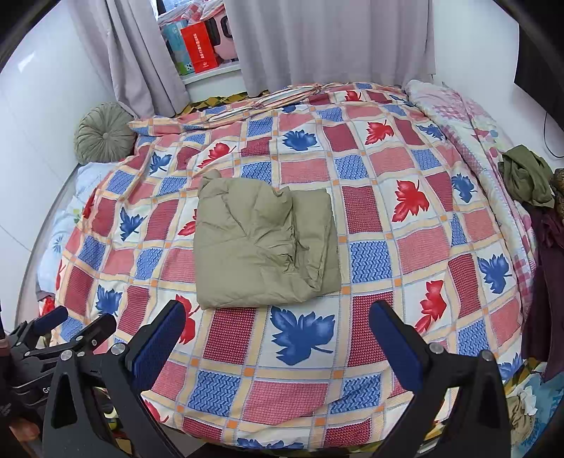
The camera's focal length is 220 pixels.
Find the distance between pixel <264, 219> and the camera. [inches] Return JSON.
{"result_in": 16.6}
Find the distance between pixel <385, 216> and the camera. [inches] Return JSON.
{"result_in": 20.2}
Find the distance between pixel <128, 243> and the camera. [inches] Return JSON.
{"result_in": 23.0}
